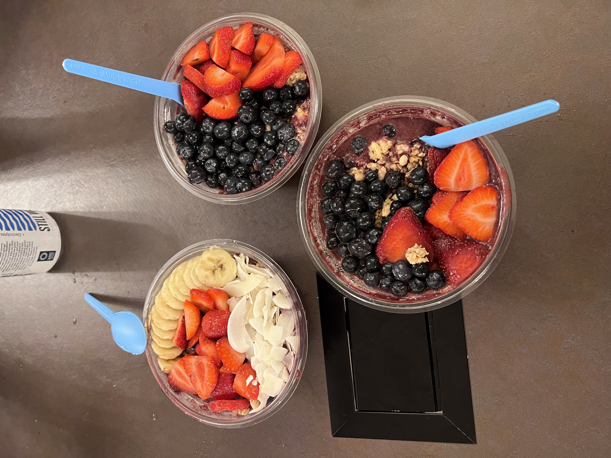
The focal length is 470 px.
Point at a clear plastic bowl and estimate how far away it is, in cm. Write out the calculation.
Pixel: (315, 196)
Edge pixels: (315, 264), (489, 135)
Span in pixels = sqrt((489 - 315)**2 + (264 - 135)**2) = 217 px
Physical span ~ 17.7 cm
Depth = focal length * physical span / span in pixels = 470 * 17.7 / 217 = 38.3 cm
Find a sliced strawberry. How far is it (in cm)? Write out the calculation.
Pixel: (403, 237)
Edge pixels: (377, 256), (421, 223)
Span in pixels = sqrt((421 - 377)**2 + (256 - 223)**2) = 55 px
Physical span ~ 4.2 cm
Depth = focal length * physical span / span in pixels = 470 * 4.2 / 55 = 35.9 cm
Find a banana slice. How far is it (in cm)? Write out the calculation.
Pixel: (216, 268)
Edge pixels: (195, 267), (237, 269)
Span in pixels = sqrt((237 - 195)**2 + (269 - 267)**2) = 42 px
Physical span ~ 3.6 cm
Depth = focal length * physical span / span in pixels = 470 * 3.6 / 42 = 40.3 cm
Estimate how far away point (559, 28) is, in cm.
39.2
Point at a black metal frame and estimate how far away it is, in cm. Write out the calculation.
Pixel: (396, 421)
Edge pixels: (324, 345), (471, 411)
Span in pixels = sqrt((471 - 324)**2 + (411 - 345)**2) = 161 px
Physical span ~ 14.6 cm
Depth = focal length * physical span / span in pixels = 470 * 14.6 / 161 = 42.6 cm
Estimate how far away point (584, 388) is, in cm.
39.9
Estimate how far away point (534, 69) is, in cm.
39.5
